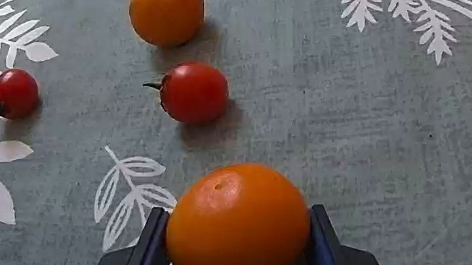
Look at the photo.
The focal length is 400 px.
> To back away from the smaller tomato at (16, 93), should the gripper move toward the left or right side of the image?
right
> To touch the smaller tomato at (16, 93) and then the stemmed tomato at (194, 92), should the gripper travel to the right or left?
right
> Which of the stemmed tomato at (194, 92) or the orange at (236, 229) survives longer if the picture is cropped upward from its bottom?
the stemmed tomato
